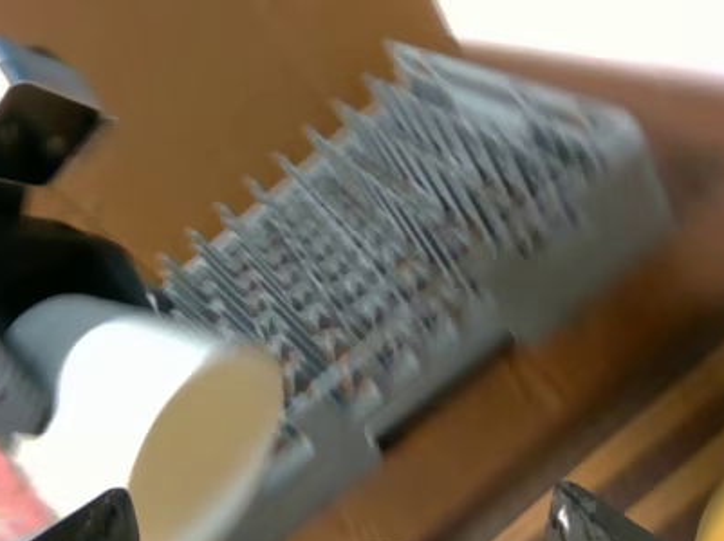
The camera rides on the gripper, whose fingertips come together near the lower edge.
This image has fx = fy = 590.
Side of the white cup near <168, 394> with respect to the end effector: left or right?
Left
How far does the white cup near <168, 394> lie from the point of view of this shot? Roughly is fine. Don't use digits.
One hundred fifty-seven millimetres
